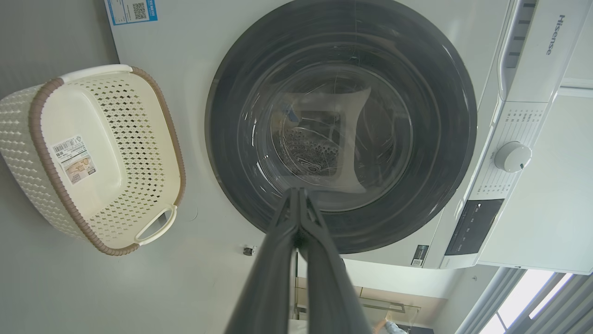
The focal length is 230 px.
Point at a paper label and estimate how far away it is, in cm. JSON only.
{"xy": [72, 156], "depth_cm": 39.4}
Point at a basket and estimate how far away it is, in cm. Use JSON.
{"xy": [89, 145], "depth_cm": 42.3}
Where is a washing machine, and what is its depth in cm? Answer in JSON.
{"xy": [369, 101], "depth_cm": 40.4}
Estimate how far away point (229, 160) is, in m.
0.454
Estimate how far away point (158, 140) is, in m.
0.471
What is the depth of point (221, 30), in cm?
38.5
